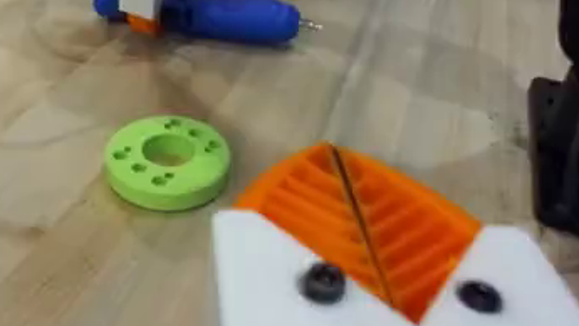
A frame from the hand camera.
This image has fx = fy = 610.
Can you measure pixel (x=395, y=59) to pixel (x=180, y=111)? I need it in cm. Reply in plain English.
=> The Euclidean distance from pixel (x=395, y=59) to pixel (x=180, y=111) measures 23.1 cm.
Let me know whether pixel (x=121, y=115) is farther from the camera than 100 cm. (yes/no)
=> No
Can you measure pixel (x=569, y=29) to pixel (x=121, y=115)? I need it in cm. Reply in plain English.
=> Taking depth into account, pixel (x=569, y=29) and pixel (x=121, y=115) are 32.5 cm apart.
